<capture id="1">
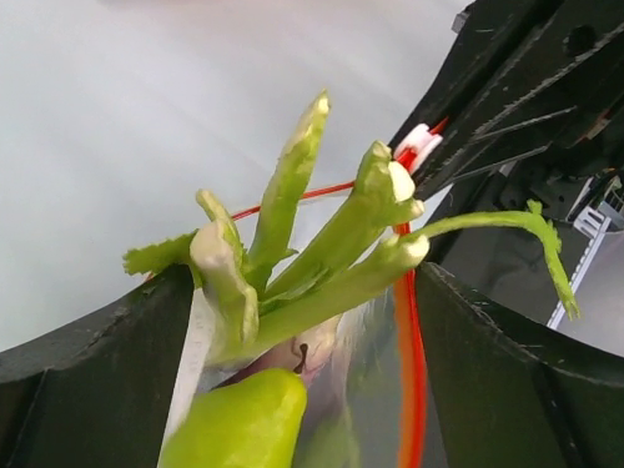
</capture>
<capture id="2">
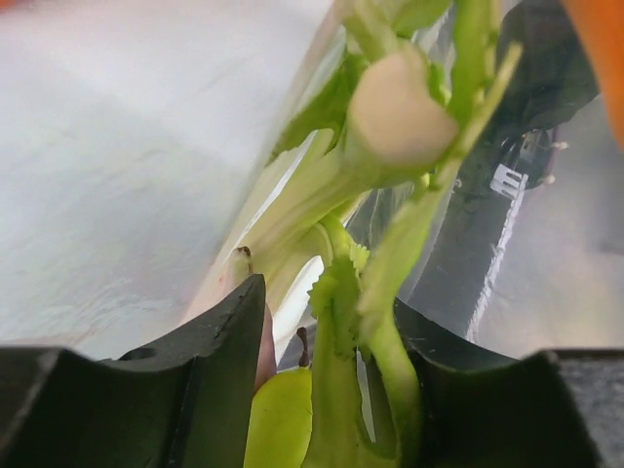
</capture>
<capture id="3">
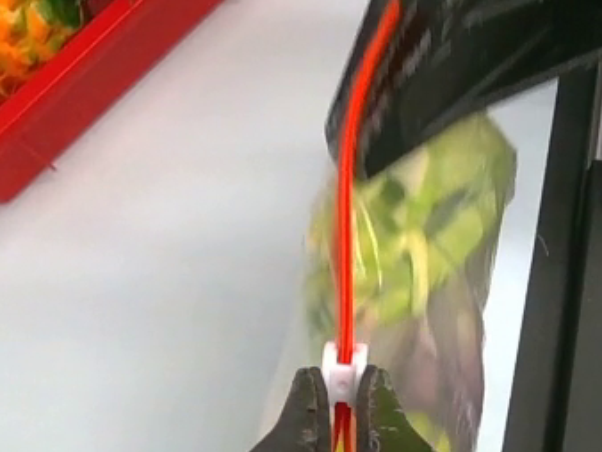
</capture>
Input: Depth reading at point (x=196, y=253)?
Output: Approximately 44.5 cm.
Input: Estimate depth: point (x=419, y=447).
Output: Approximately 9.9 cm.
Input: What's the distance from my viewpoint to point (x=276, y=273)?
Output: Approximately 43.5 cm.
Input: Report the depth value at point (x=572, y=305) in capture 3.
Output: Approximately 41.1 cm.
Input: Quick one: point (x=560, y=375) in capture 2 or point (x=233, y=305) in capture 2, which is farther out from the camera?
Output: Point (x=233, y=305) in capture 2.
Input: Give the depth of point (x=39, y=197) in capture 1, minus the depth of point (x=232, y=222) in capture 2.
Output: 5.2 cm.
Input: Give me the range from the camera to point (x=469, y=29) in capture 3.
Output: Approximately 14.3 cm.
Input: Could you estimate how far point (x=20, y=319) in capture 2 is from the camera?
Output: Approximately 27.1 cm.
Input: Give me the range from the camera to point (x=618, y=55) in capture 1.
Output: Approximately 15.9 cm.
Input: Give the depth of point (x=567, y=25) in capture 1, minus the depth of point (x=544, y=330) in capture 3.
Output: -25.9 cm.
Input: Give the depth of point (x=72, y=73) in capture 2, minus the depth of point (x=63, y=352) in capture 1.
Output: 22.6 cm.
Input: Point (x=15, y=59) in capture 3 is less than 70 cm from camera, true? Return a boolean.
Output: True
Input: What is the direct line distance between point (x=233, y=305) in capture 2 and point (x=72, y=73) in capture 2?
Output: Approximately 30.0 cm.
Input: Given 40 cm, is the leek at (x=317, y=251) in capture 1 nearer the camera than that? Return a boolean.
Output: True
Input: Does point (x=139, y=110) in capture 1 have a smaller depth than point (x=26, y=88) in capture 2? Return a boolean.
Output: False
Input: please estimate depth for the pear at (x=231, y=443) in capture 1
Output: Approximately 24.9 cm.
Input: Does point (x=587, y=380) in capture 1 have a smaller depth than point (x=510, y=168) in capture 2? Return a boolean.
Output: True
